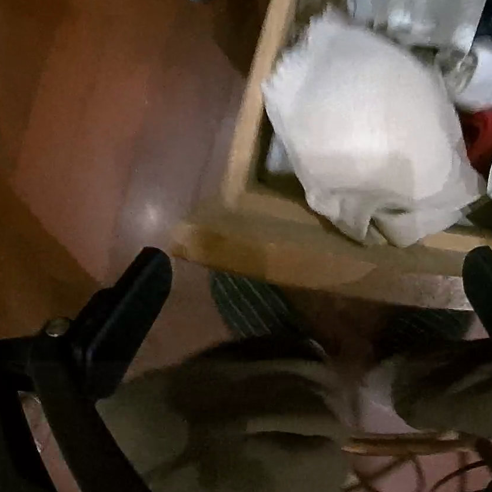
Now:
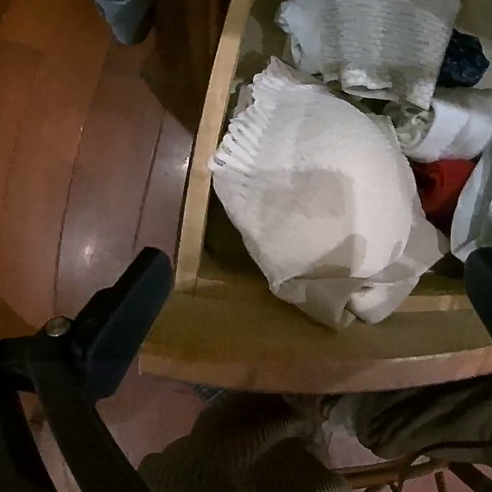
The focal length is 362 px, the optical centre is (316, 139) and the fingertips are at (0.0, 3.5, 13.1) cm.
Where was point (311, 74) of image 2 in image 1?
[364, 24]
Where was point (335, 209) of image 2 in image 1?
[376, 136]
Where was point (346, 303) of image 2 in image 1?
[372, 217]
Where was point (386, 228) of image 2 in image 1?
[425, 159]
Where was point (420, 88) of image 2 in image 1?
[460, 32]
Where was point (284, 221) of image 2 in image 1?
[326, 142]
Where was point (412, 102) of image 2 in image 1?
[454, 45]
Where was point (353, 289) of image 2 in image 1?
[382, 206]
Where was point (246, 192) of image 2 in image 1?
[293, 114]
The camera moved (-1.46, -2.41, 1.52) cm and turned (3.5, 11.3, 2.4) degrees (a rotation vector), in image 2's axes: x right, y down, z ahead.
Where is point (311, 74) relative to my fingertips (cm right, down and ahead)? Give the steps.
Same point in image 1: (364, 24)
Lens distortion: too large to triangulate
Estimated depth ≈ 22.8 cm
Right of the camera = (x - centre x) · depth / focal length = (311 - 316) · 22.8 / 362 = -0.3 cm
Down from the camera = (y - centre y) · depth / focal length = (74 - 139) · 22.8 / 362 = -4.1 cm
From the fingertips = (right, down, depth) - fingertips = (-0.3, -4.1, 22.8) - (0.0, 3.5, 13.1) = (-0.3, -7.6, 9.7) cm
Between the fingers? no
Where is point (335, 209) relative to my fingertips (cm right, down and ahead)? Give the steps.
Same point in image 1: (376, 136)
Lens distortion: small
Corrected for the turn = (376, 136) rotated by (-3.5, -11.3, -2.4) degrees = (304, 157)
Disparity in y = 157 - 209 = -52 px
Pixels from centre = 157 - 139 = 18 px
Depth = (focal length · move down - pixels from centre · move ahead) / disparity = (362 · (-2.41) - 18 · 1.52) / (-52) = (-872.42 - 27.36) / (-52) = -899.78 / (-52) = 17.3 cm
Right of the camera = (x - centre x) · depth / focal length = (335 - 316) · 17.3 / 362 = 0.9 cm
Down from the camera = (y - centre y) · depth / focal length = (209 - 139) · 17.3 / 362 = 3.3 cm
From the fingertips = (right, down, depth) - fingertips = (0.9, 3.3, 17.3) - (0.0, 3.5, 13.1) = (0.9, -0.2, 4.2) cm
Between the fingers? no
